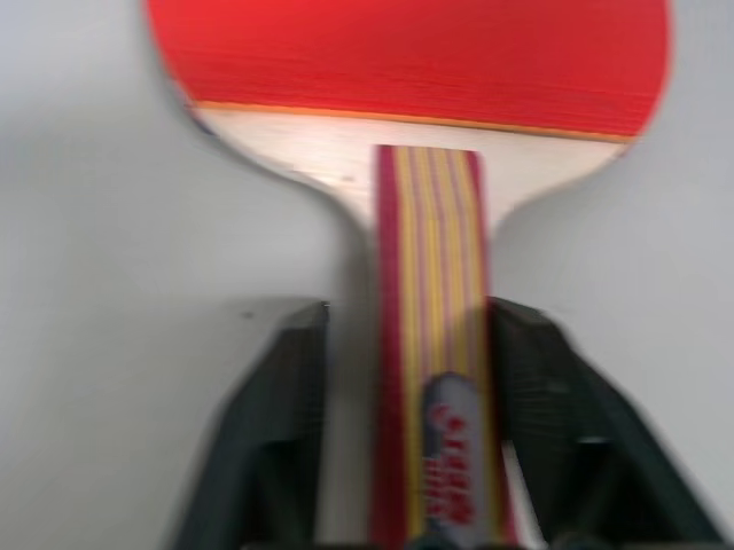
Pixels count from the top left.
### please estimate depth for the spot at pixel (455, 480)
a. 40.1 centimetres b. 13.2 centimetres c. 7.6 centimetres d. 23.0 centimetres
c

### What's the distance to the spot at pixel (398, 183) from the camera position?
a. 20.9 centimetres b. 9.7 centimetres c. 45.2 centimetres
b

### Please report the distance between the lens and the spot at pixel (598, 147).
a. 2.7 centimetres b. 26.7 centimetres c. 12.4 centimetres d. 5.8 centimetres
c

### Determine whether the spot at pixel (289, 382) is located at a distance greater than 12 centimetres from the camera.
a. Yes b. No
b

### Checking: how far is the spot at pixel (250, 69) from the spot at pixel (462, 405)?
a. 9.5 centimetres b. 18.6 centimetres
a

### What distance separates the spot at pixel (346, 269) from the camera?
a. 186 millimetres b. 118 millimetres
b

